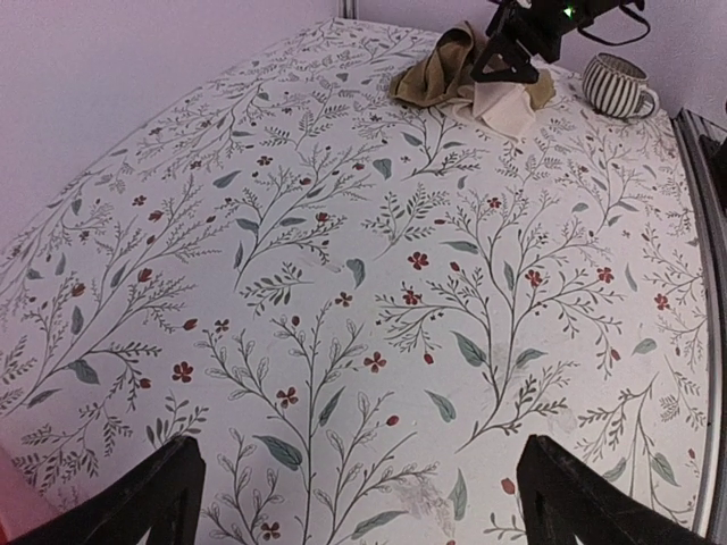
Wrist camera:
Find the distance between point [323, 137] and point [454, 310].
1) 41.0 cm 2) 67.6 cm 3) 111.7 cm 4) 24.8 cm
4)
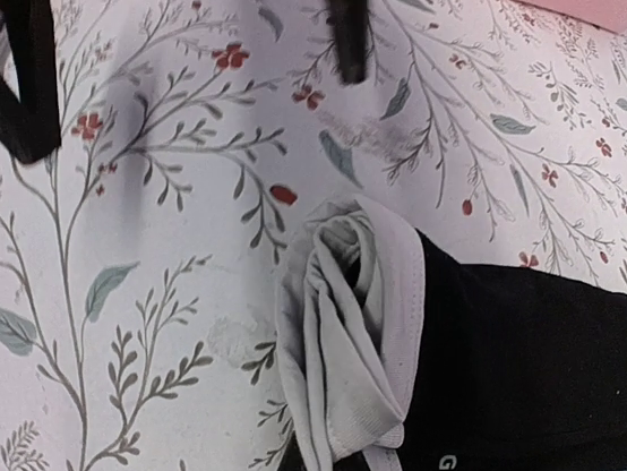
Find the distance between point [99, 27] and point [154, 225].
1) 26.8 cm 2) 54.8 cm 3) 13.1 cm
3)
